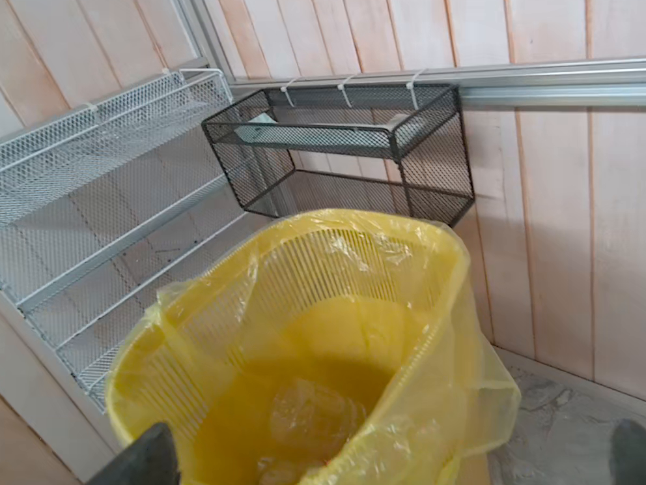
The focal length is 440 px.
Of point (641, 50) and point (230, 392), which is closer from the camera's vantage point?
point (641, 50)

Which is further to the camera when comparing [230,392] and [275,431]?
[275,431]

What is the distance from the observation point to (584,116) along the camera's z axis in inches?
15.07

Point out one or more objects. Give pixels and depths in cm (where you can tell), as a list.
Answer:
- crushed clear bottle (312,416)
- thin translucent yellow bag (479,354): 33.4 cm

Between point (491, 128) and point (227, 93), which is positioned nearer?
point (491, 128)

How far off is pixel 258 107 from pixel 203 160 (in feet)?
0.534

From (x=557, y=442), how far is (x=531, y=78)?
1.265ft

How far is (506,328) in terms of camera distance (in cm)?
61.7

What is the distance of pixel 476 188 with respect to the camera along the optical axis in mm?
529

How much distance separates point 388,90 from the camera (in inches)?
18.53

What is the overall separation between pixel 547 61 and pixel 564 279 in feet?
0.835

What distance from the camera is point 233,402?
0.460 meters

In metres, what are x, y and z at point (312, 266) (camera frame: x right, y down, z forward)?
(-0.009, 0.023, 0.486)

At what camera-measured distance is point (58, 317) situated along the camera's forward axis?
65.8cm

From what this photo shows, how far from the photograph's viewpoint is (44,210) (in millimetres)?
630

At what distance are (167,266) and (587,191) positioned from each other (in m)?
0.603

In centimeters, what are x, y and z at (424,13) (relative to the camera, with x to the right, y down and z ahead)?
(10.9, -23.3, 44.2)

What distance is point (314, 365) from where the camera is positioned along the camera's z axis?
0.530 m
